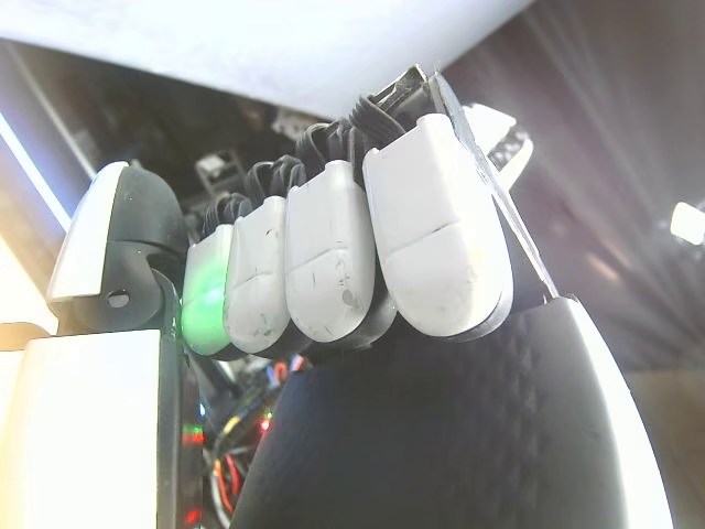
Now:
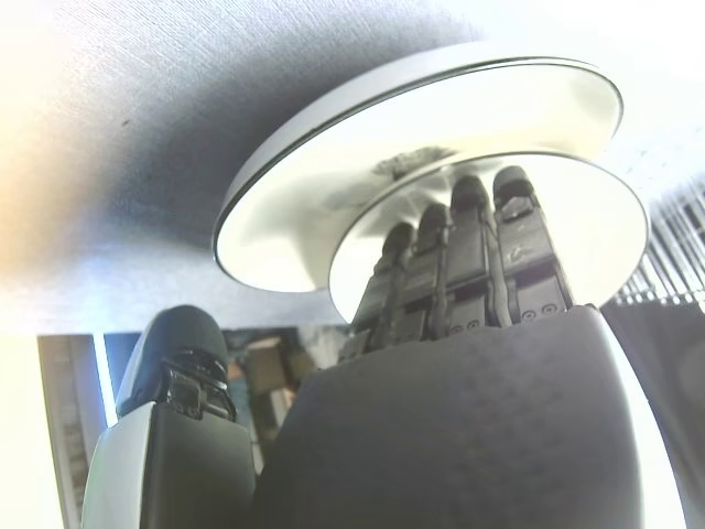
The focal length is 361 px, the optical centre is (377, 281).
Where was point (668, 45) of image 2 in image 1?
out of view
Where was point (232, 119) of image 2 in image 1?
out of view
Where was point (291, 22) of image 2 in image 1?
out of view
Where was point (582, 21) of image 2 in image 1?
out of view
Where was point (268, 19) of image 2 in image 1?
out of view
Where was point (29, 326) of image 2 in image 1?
out of view
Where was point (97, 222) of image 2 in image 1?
out of view
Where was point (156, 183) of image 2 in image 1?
out of view
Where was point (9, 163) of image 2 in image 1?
out of view
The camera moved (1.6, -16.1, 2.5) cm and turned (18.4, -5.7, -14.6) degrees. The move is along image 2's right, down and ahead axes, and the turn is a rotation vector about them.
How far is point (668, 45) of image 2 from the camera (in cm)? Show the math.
In image 1: out of view, so can't triangulate
Depth by eye ≈ 15.7 cm
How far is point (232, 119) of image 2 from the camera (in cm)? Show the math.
In image 1: out of view, so can't triangulate
Depth by eye ≈ 11.9 cm
